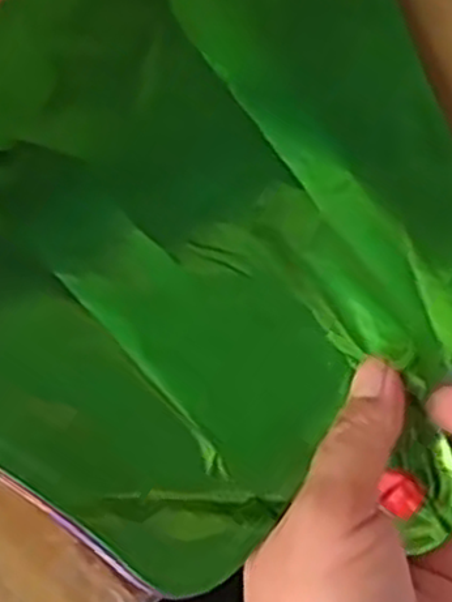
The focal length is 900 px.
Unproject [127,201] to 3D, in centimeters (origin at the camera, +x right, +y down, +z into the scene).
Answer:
(-3.3, -3.3, 30.2)

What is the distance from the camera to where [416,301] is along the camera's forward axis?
30.4 centimetres

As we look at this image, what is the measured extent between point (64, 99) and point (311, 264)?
101 mm

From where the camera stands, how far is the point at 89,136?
0.309 m

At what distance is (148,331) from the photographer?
29.0cm

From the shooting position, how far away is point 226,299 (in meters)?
0.297

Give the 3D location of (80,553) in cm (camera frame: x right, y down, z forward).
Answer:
(-4.5, 7.8, 26.9)

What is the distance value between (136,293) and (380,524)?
0.345ft

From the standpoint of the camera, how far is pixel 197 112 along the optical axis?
0.314 metres

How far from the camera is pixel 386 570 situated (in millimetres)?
245

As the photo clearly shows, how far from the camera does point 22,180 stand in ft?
0.979

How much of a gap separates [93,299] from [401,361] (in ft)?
0.334

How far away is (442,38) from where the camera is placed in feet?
1.105

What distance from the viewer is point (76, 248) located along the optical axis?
29.4 cm

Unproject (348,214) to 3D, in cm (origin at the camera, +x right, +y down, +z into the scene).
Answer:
(4.0, -2.8, 30.9)
